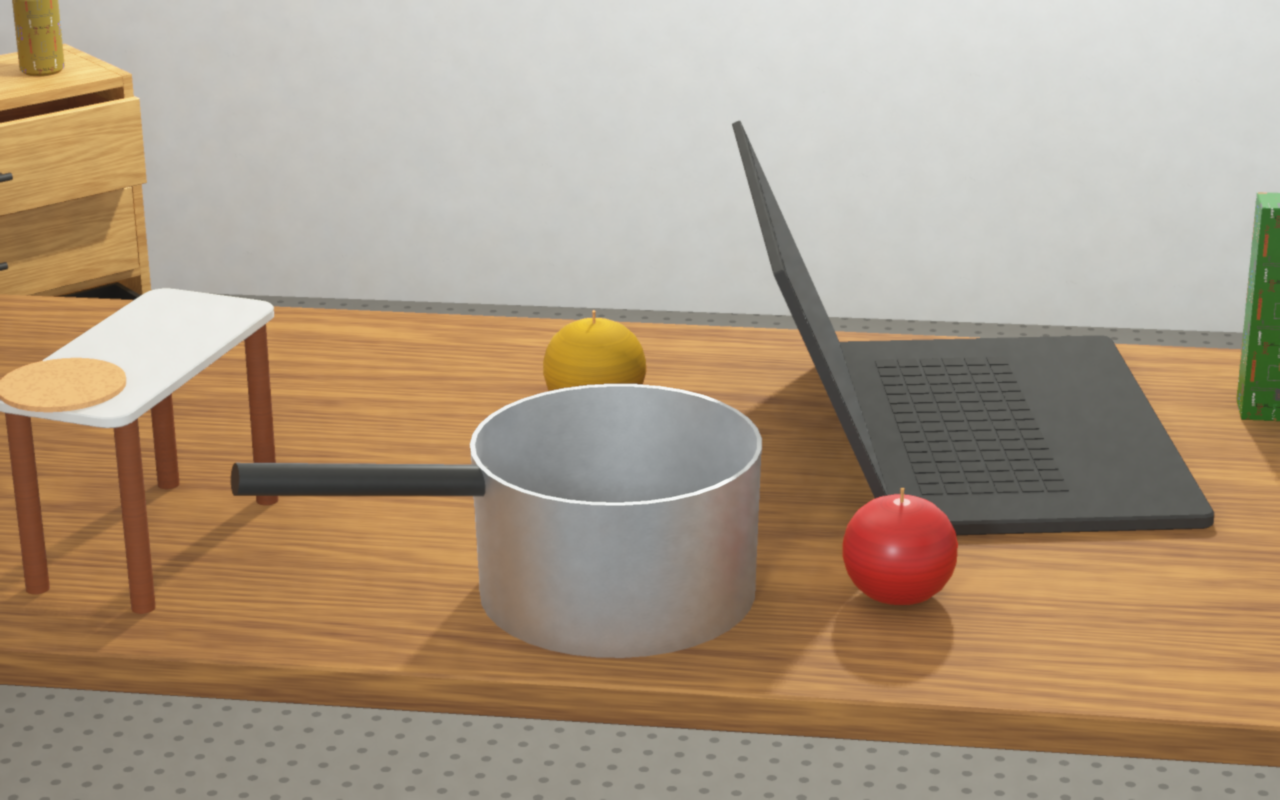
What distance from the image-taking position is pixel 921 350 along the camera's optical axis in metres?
2.121

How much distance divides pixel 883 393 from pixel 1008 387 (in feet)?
0.341

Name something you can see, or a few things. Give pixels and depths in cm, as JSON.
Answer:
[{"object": "coaster", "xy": [62, 384], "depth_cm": 169.0}]

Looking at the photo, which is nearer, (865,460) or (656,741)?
(865,460)

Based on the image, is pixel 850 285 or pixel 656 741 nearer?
pixel 656 741

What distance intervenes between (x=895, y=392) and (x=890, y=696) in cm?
47.1

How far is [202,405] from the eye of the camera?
2052mm

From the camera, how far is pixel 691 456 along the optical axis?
179.4 cm

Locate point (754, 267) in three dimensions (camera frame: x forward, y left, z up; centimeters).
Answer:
(456.8, -21.1, 24.4)

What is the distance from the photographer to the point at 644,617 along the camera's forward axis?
64.92 inches

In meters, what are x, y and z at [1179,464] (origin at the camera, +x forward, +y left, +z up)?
(1.907, -0.415, -0.050)

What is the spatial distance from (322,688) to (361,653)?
0.115 ft

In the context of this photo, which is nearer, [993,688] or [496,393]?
[993,688]

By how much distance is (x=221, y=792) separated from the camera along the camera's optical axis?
3113mm

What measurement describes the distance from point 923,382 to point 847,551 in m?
0.376

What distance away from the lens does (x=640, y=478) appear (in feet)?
5.962

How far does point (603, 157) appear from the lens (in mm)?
4517

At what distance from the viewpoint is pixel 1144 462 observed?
6.268 ft
